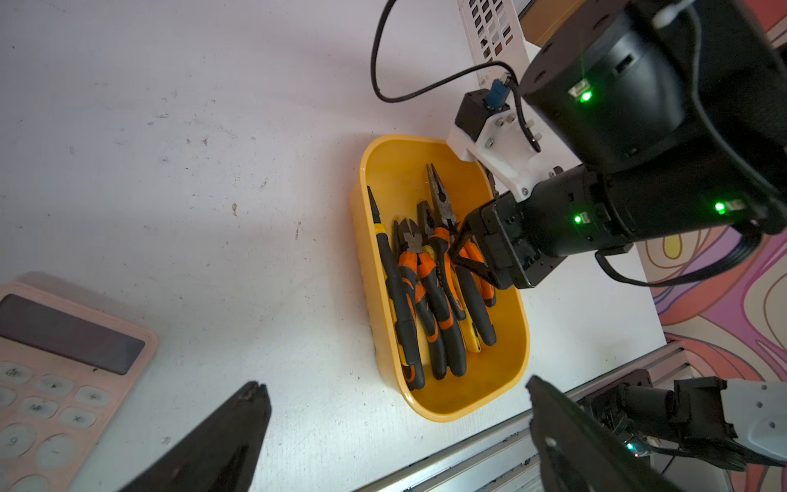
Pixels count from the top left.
Input: what move, relative to the hand itself, reaches the shallow yellow plastic storage box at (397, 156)
Give it in meters.
Output: right: 0.004, up: 0.031 and forward: 0.240
Input: My fingers vs the pliers at (408, 248): how far apart, left to right (meters)?
Output: right: 0.015
Input: find the forward offset of the pink calculator from the fingertips along the tool axis
Give it in meters.
Output: 0.058
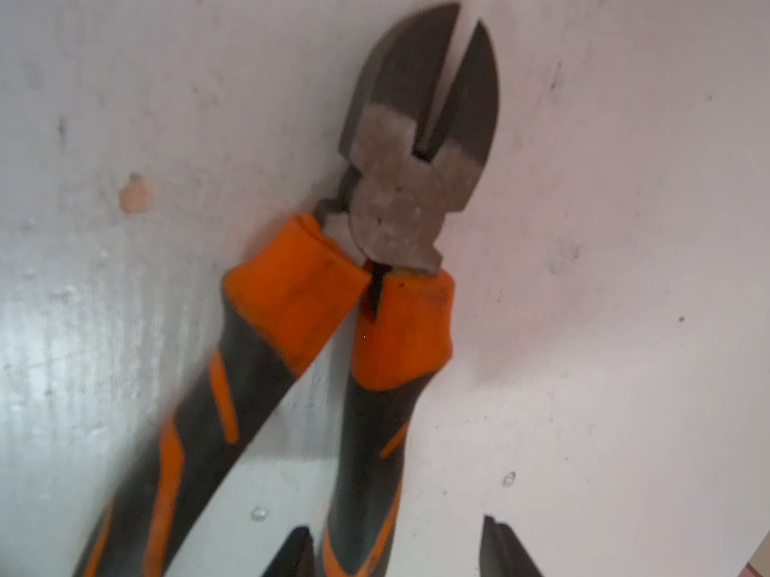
Input: what move, relative to the hand itself, reaches the orange-and-black pliers at (291, 292)
Give it in meters.
Output: left: 0.019, up: 0.058 and back: 0.001
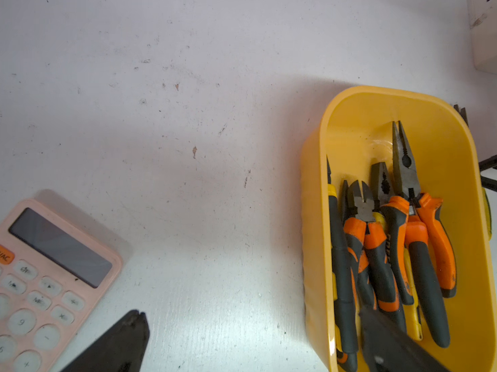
Input: what move, relative to the hand itself, reaches the shallow yellow plastic storage box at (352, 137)
Give it in meters.
Output: right: 0.114, up: 0.028 and forward: 0.191
